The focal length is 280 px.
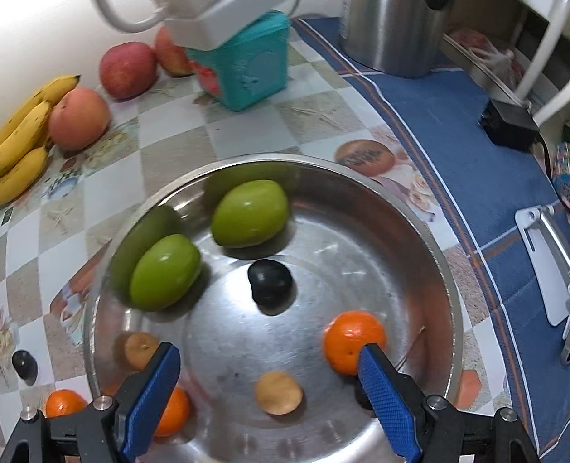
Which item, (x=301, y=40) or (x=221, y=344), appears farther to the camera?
(x=301, y=40)

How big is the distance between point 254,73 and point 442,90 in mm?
222

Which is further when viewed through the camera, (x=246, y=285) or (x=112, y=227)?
(x=112, y=227)

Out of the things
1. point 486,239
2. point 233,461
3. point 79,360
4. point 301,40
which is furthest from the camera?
point 301,40

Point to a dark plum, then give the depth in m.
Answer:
(271, 286), 0.156 m

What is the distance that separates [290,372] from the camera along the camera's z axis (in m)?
0.155

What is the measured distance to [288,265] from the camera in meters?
0.182

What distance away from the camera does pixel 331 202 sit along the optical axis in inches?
7.25

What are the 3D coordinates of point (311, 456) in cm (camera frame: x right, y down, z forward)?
(1.9, 13.7, 13.0)

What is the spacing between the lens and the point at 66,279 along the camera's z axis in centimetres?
18.1

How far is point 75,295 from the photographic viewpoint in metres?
0.175

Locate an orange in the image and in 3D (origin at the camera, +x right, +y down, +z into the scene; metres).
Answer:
(352,340), at (0.036, 0.056, 0.133)

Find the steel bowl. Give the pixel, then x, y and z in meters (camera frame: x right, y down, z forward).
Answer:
(427, 252), at (0.086, 0.010, 0.152)

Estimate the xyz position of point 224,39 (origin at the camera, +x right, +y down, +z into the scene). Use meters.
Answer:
(-0.039, -0.140, 0.161)

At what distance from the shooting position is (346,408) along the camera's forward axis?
0.470 ft

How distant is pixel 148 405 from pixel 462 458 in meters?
0.212

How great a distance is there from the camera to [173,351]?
95mm

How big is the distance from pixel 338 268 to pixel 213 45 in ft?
0.584

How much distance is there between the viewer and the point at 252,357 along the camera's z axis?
6.25 inches

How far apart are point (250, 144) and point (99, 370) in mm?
204
